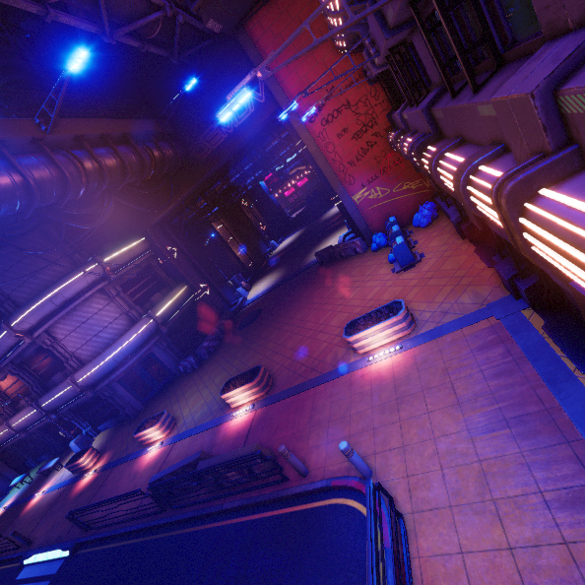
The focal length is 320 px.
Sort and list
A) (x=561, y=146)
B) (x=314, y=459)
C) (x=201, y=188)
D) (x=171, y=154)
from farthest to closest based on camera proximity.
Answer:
(x=201, y=188) → (x=171, y=154) → (x=314, y=459) → (x=561, y=146)

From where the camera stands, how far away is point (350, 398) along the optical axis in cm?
936

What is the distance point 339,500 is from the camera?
7115mm

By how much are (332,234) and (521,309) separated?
1996 cm

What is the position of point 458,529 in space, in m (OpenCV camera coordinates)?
(2.75, 3.95, 5.20)

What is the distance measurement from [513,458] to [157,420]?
14.8m

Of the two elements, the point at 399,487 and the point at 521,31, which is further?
the point at 399,487

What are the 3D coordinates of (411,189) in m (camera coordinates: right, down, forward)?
(6.26, -5.41, 16.97)

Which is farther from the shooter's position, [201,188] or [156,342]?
[201,188]

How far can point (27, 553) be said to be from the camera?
1415 cm

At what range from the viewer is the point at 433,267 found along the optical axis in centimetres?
1250

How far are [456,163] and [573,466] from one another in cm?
508

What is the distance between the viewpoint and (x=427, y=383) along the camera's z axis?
805 cm

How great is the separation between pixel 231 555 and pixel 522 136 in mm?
9957

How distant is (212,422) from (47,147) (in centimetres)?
1276

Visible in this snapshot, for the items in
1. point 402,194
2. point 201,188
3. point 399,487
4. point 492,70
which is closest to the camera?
point 492,70

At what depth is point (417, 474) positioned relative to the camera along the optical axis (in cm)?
635

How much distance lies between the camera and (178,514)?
32.3 ft

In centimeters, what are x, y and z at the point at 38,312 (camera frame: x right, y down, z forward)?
(-1412, 115, 1719)

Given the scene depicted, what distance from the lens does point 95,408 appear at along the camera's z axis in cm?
2166

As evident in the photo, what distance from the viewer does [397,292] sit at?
12.6 meters

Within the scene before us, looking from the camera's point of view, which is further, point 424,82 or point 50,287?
point 50,287

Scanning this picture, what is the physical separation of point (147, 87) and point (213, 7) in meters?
8.80
